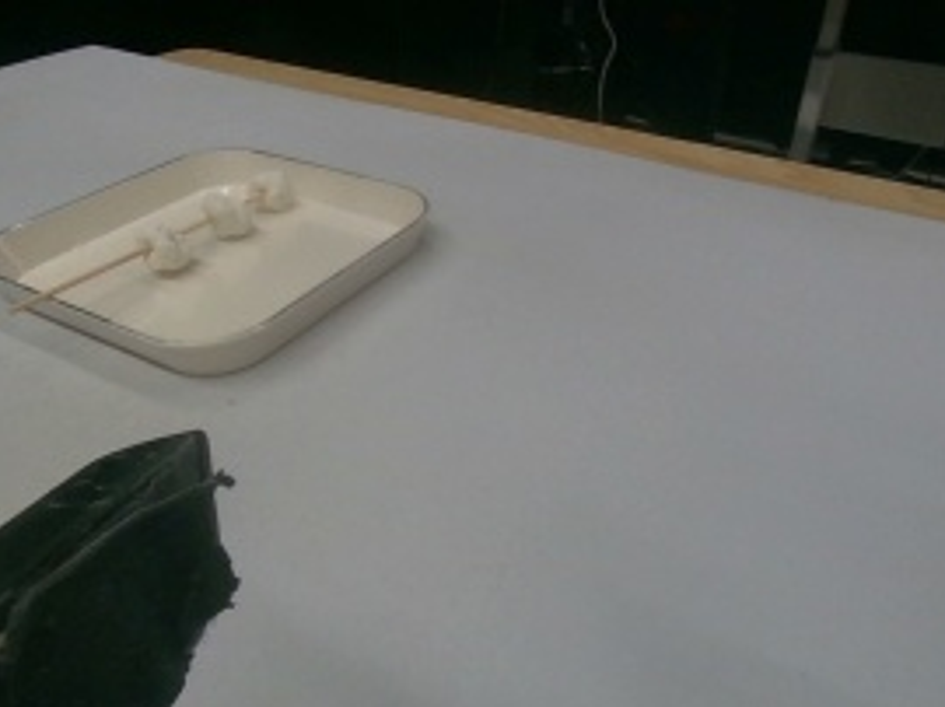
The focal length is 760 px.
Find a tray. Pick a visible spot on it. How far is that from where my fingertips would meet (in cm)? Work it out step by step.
Where the fingertips would meet: pixel (570, 464), depth ≈ 11.2 cm
Tray: pixel (208, 316), depth ≈ 30.3 cm
Forward = object depth - fingertip depth = 30.3 - 11.2 = 19.1 cm
Right of the fingertips ≈ -12.9 cm
Down from the fingertips ≈ -4.7 cm
Total distance = √(forward² + right² + down²) = √(19.1² + (-12.9)² + (-4.7)²) = 23.5 cm
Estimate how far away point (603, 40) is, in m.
1.753
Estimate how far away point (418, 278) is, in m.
0.329
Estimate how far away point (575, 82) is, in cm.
182.4
